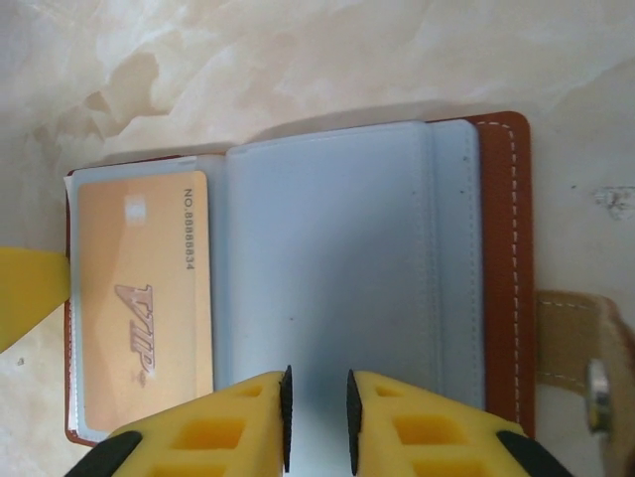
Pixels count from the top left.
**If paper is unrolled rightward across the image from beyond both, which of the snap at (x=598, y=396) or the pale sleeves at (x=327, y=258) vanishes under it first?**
The pale sleeves

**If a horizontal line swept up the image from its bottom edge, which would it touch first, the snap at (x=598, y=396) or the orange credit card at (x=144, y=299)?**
The snap

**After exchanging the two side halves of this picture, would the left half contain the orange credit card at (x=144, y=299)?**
No

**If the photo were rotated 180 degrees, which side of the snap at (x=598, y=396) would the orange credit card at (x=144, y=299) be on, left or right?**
Right

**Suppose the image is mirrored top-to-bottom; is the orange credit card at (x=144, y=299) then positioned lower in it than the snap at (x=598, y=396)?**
Yes

